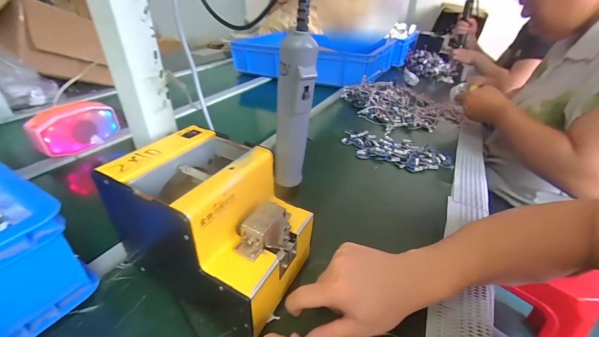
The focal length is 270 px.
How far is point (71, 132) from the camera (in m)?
0.537
